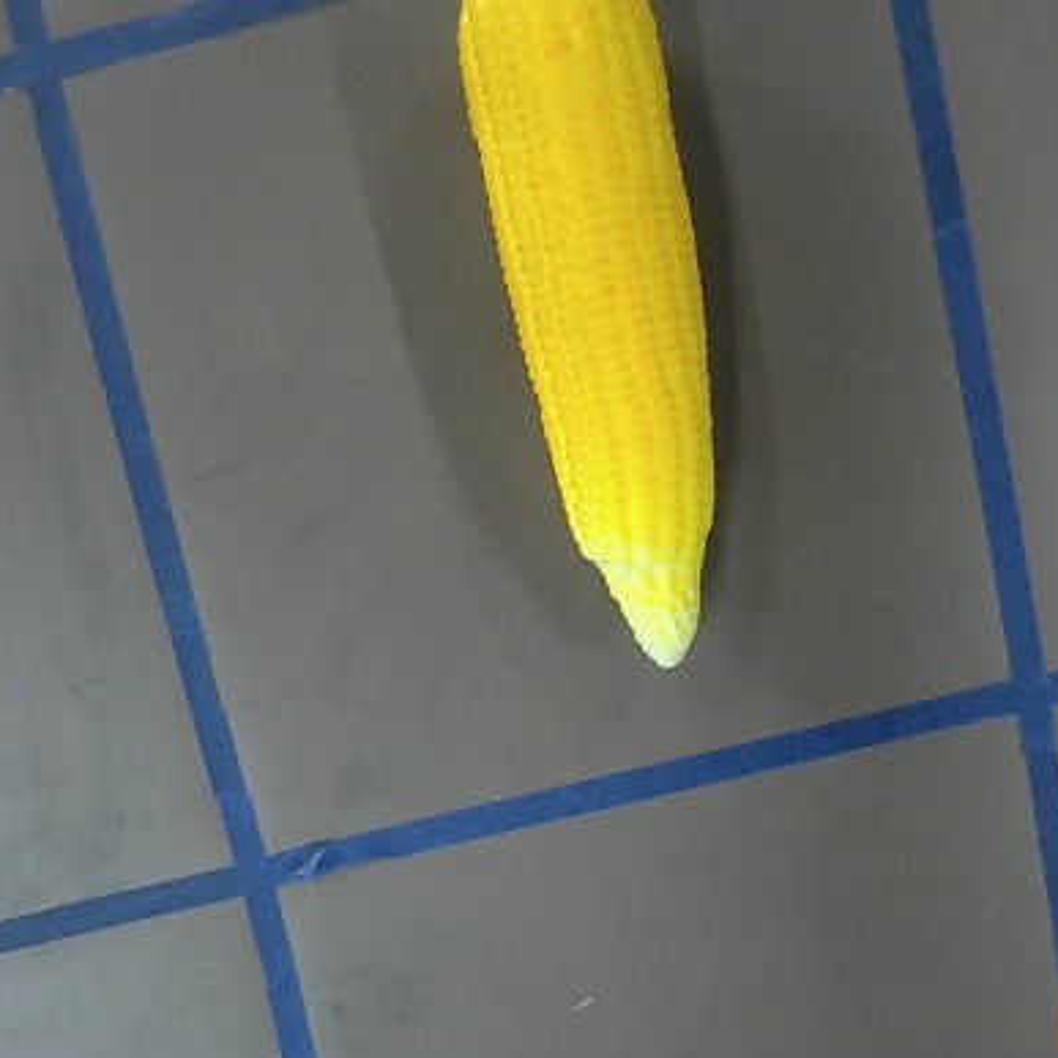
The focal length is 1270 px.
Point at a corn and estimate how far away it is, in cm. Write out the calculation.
Pixel: (564, 75)
Endpoints: (524, 341), (701, 309)
Span in pixels = √((701 - 524)² + (341 - 309)²) = 180 px
True span ≈ 4.5 cm
Distance = focal length × true span / span in pixels = 1270 × 4.5 / 180 = 31.8 cm
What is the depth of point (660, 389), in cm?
31.6
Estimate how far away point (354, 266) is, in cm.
35.2
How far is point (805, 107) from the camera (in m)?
0.344
